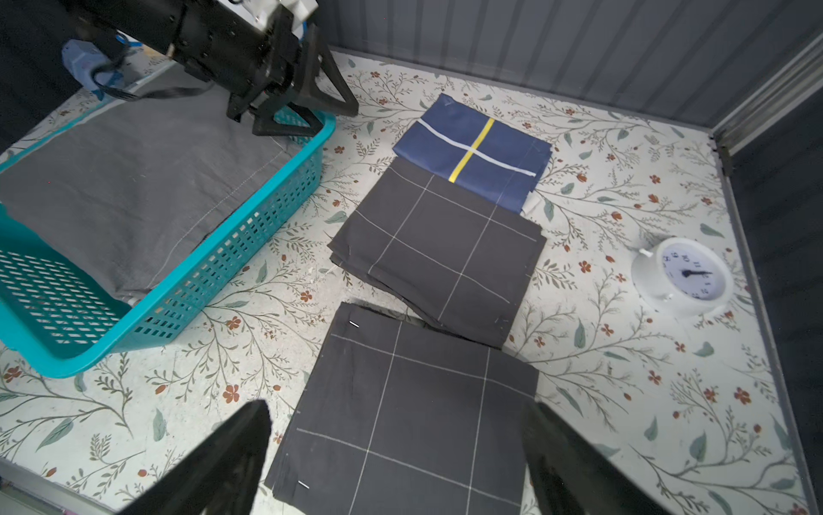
56 centimetres forward along the gripper axis — would that still leave it short of the grey cloth located at [124, 192]? Answer yes or no.
Answer:
no
Please estimate how far the dark checked pillowcase located at [427, 242] lies ahead of the gripper tips along its pointing axis.
Answer:
About 28 centimetres, forward only.
Forward gap along the tool axis between gripper tips and the basket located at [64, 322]?
Answer:
Around 15 centimetres to go.
